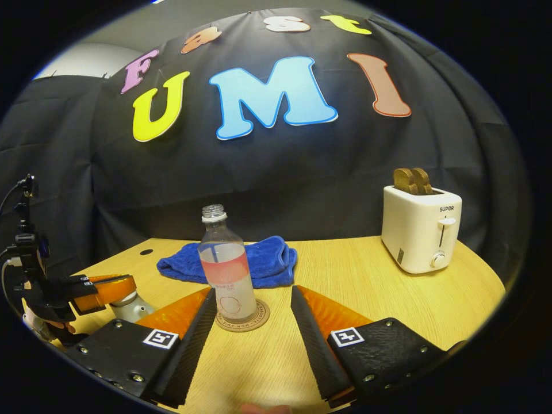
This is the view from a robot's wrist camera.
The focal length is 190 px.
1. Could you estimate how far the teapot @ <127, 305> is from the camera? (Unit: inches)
6 in.
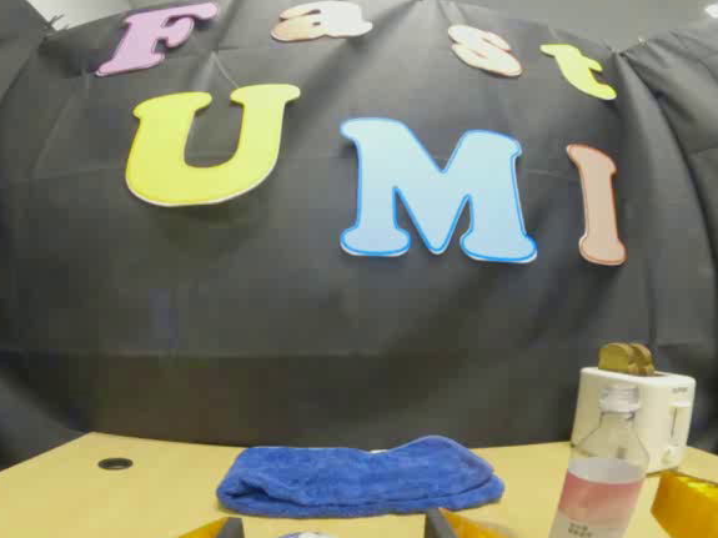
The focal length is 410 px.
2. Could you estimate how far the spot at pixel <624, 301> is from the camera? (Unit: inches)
30 in.
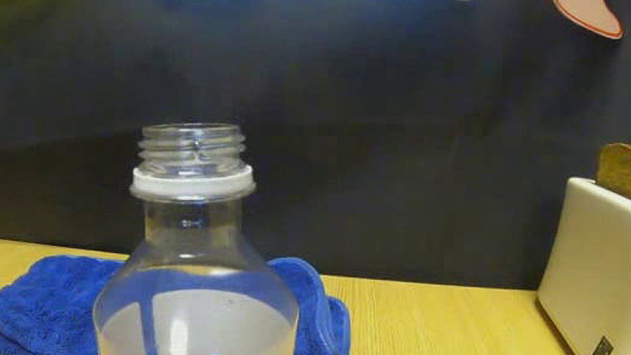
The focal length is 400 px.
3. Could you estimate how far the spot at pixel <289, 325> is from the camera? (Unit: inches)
4 in.
